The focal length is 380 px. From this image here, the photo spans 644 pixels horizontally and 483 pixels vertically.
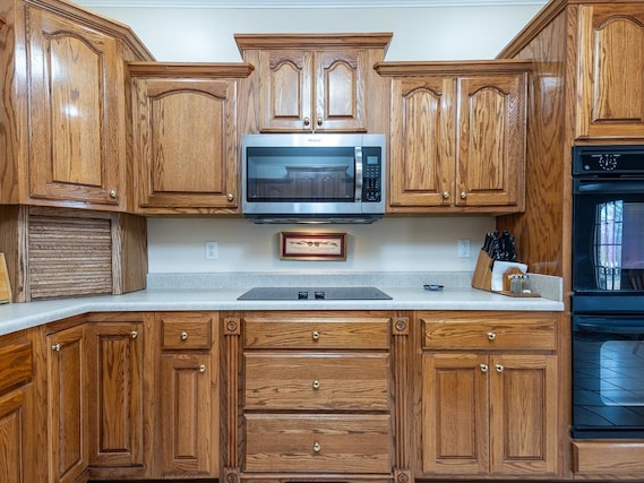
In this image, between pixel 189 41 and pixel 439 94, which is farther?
pixel 189 41

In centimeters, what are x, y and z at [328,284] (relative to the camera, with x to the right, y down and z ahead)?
(4, 27, 234)

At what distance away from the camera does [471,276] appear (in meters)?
2.36

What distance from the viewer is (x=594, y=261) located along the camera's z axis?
172 centimetres

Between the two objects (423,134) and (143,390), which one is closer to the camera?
(143,390)

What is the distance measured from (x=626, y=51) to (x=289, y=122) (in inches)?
60.8

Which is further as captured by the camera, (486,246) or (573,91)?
(486,246)

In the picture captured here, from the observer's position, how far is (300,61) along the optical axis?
1985mm

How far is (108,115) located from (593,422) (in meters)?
2.66

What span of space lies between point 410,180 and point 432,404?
3.61ft

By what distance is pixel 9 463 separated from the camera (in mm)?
1281

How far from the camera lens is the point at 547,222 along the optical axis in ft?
6.06

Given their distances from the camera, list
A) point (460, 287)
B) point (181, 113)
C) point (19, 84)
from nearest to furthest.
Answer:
point (19, 84) → point (181, 113) → point (460, 287)

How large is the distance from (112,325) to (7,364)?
44cm

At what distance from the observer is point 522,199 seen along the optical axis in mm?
2025

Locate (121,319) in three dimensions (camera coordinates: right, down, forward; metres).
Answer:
(-0.91, 0.36, 1.70)

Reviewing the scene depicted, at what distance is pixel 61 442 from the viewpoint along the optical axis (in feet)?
4.98

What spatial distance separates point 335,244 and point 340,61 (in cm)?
102

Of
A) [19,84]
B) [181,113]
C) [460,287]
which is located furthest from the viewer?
[460,287]

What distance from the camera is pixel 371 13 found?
2426 millimetres

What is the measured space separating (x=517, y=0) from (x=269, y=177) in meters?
1.97

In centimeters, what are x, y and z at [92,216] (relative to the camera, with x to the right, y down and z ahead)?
(-118, -13, 191)

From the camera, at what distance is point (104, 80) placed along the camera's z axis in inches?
71.5
